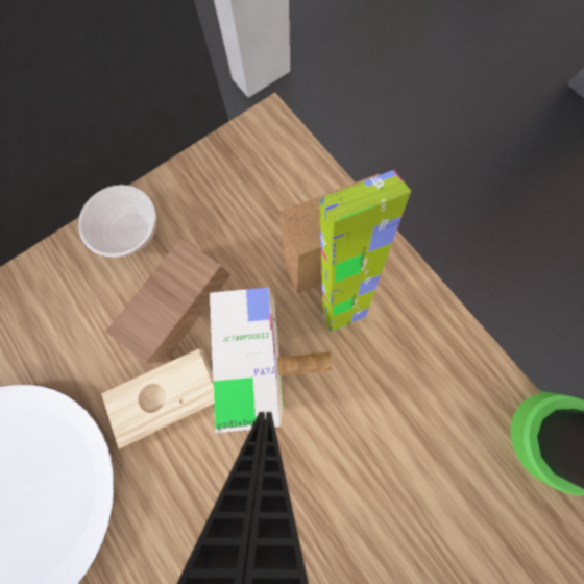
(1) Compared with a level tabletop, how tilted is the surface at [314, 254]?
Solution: 89°
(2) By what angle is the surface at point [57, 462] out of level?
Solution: 0°
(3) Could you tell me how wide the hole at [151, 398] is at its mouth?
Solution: 1 inch
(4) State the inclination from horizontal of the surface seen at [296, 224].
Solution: 0°
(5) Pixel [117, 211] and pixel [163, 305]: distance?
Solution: 6 inches
